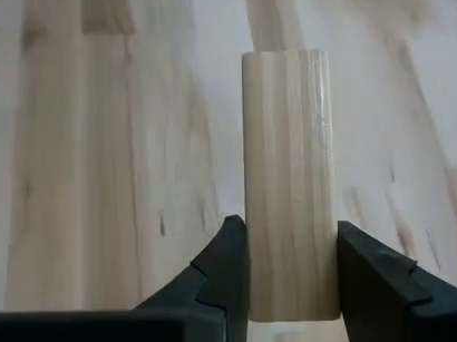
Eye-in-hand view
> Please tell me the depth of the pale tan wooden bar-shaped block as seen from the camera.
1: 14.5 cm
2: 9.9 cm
2
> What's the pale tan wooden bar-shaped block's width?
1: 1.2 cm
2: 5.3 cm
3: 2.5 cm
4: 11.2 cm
3
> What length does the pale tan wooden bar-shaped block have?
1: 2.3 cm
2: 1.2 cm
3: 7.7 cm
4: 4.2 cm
3
